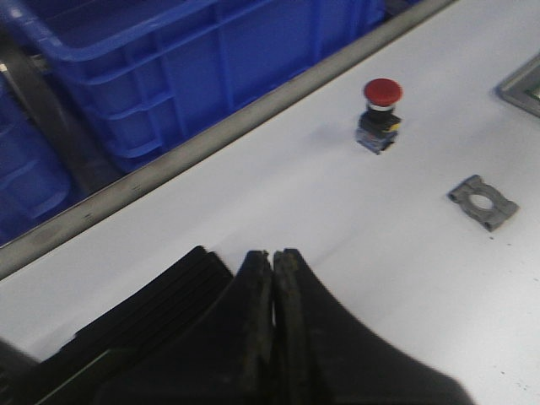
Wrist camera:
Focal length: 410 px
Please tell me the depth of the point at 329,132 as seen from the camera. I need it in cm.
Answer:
Somewhere near 50.0 centimeters.
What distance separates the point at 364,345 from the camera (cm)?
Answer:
Estimated at 7.1 centimeters.
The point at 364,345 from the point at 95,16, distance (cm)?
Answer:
About 66.7 centimeters apart.
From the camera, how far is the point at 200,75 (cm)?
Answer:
Roughly 41.7 centimeters from the viewpoint.
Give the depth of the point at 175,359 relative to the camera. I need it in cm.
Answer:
Depth: 6.5 centimeters.
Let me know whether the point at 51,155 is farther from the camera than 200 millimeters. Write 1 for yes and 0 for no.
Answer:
1
